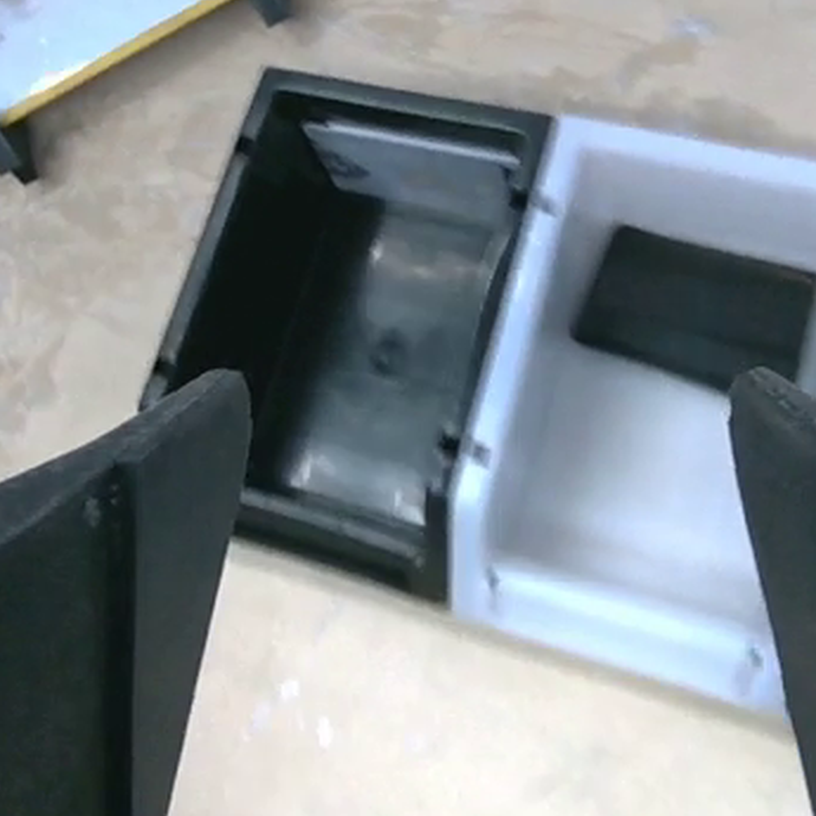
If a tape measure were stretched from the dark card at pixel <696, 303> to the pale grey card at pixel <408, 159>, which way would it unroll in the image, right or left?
left

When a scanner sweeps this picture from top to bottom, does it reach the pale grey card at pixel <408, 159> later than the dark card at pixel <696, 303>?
no

